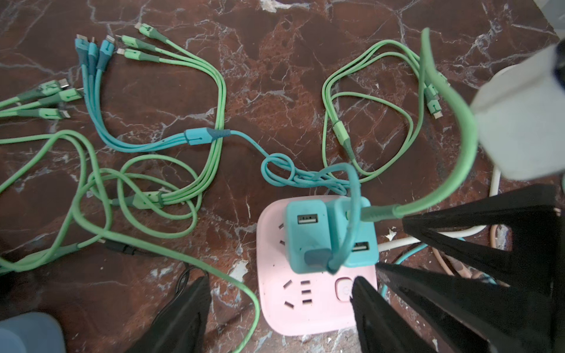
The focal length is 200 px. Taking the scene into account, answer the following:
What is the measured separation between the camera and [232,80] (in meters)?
0.221

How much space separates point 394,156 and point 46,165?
13.59 inches

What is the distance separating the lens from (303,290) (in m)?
0.156

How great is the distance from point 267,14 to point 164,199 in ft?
0.774

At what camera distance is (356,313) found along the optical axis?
0.300 ft

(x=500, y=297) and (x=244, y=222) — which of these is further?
(x=244, y=222)

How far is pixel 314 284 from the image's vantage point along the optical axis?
0.157 m

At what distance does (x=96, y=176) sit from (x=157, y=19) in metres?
0.182

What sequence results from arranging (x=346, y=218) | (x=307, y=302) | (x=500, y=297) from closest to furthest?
(x=500, y=297)
(x=346, y=218)
(x=307, y=302)

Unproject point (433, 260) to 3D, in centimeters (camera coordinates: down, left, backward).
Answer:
(8.2, -15.8, -20.6)

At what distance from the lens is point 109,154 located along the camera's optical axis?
0.618 feet

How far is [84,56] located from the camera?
0.196 meters

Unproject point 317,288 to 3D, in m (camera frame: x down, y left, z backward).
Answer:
(0.084, -0.028, -0.157)

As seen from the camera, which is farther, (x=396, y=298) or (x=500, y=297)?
(x=396, y=298)

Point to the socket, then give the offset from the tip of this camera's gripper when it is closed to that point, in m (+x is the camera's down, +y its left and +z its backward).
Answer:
[318,305], offset (0.044, -0.030, -0.060)

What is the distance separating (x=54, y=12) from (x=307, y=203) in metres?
0.328

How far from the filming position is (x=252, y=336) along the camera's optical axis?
0.560 ft

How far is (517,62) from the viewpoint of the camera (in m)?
0.287
